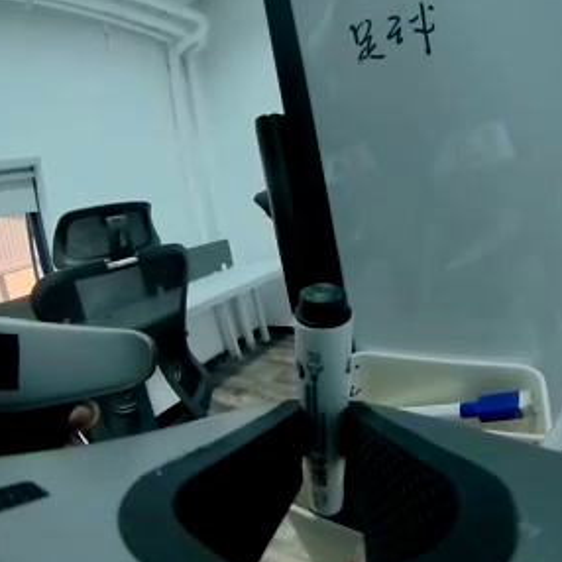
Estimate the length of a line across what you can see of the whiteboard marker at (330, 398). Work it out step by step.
Real size ~ 1.6 cm
Edge pixels: (301, 400), (350, 398)
Size in pixels = sqrt((350 - 301)**2 + (400 - 398)**2) = 49 px
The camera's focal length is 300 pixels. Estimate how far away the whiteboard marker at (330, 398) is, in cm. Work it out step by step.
Distance = focal length * real size / size in pixels = 300 * 1.6 / 49 = 9.8 cm
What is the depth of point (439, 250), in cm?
15.6
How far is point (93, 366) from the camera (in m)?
0.09
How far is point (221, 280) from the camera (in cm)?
215.0
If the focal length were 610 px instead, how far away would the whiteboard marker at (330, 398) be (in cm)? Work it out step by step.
Distance = focal length * real size / size in pixels = 610 * 1.6 / 49 = 19.9 cm
